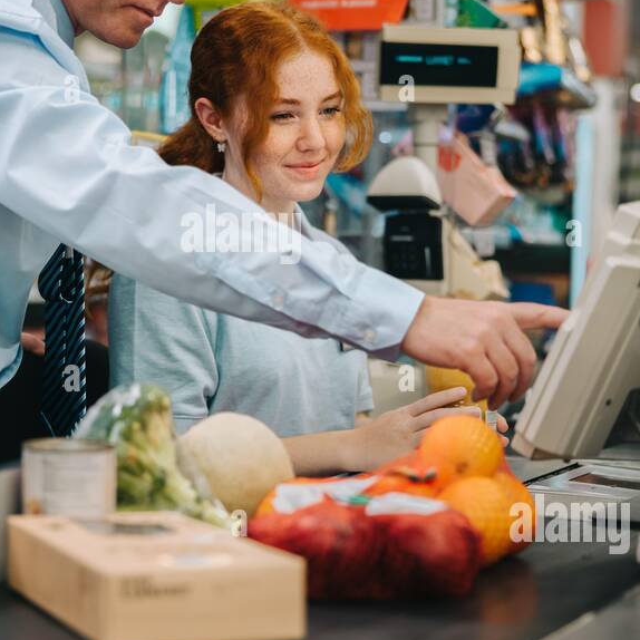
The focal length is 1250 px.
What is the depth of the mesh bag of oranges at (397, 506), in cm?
133.2
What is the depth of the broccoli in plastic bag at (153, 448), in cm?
135.9
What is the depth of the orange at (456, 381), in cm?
273.4
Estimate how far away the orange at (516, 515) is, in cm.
153.8
